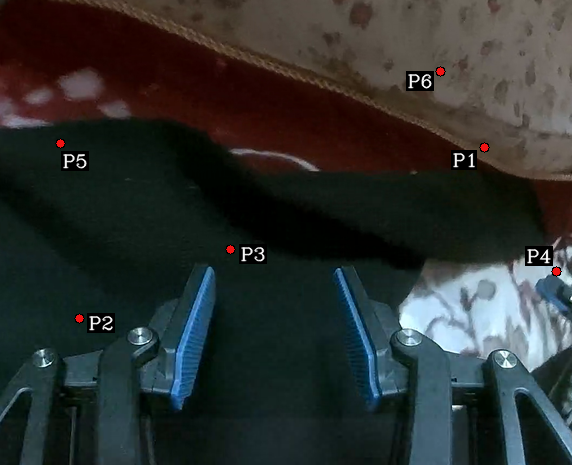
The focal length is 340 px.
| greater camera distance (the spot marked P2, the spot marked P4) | spot marked P4 |
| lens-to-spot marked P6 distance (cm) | 26.0 |
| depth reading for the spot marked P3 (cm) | 15.1 |
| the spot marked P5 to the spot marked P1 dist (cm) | 42.8 |
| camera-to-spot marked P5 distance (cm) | 12.5 |
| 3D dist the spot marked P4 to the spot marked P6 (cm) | 39.1 |
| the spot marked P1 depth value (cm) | 35.7 |
